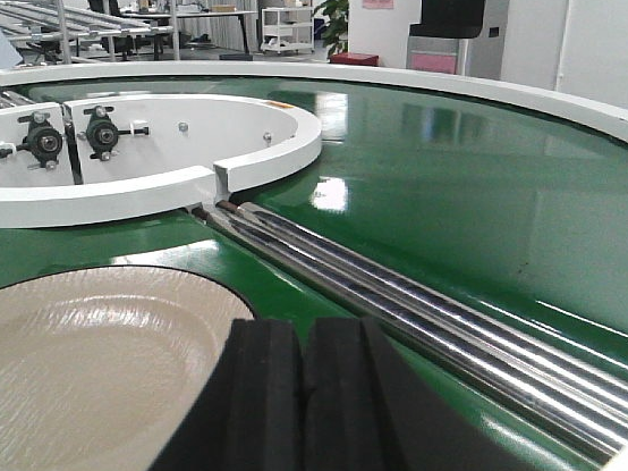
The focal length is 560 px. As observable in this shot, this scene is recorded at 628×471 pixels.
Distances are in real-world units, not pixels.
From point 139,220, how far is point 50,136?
19.07 inches

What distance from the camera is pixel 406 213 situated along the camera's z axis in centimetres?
63.8

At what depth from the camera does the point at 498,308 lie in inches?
17.87

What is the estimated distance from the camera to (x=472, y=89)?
1.260 meters

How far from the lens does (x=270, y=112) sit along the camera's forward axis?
100.5 cm

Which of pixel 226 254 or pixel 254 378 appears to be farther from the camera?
pixel 226 254

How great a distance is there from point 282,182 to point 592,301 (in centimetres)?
40.6

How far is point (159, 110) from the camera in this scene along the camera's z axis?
3.540 feet

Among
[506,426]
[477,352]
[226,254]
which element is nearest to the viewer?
[506,426]

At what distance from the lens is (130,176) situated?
110.5 cm

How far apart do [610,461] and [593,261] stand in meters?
0.279

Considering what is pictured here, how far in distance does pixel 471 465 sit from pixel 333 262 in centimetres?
45.2

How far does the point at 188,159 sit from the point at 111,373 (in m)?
0.807

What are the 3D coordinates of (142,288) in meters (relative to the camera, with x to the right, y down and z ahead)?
(-0.123, 0.038, 0.401)

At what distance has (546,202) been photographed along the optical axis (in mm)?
673

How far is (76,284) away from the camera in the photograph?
404mm

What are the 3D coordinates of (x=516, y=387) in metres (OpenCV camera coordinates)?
(0.129, 0.097, 0.368)

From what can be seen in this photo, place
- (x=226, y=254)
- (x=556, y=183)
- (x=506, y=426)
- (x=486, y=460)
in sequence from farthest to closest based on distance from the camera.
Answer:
(x=556, y=183) > (x=226, y=254) > (x=506, y=426) > (x=486, y=460)

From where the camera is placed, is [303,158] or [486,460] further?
[303,158]

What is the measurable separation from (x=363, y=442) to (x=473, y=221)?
560 millimetres

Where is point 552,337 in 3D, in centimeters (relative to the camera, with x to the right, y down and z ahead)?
(17.2, 7.4, 41.7)

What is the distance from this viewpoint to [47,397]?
333mm
